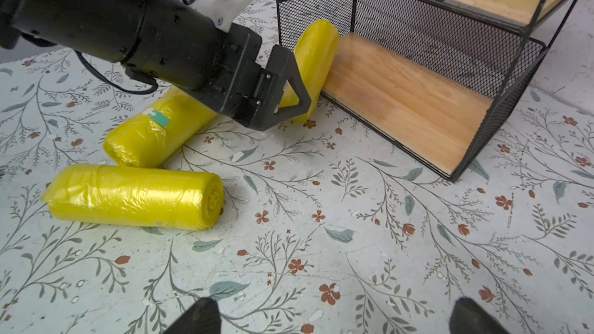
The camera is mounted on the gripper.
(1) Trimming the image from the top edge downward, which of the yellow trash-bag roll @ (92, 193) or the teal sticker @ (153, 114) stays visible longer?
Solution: The yellow trash-bag roll
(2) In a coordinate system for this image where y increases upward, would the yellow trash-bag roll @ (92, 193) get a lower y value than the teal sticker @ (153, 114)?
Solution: Yes
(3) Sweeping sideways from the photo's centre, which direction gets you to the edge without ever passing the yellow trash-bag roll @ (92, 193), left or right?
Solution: Right
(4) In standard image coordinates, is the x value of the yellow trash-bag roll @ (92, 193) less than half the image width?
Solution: Yes
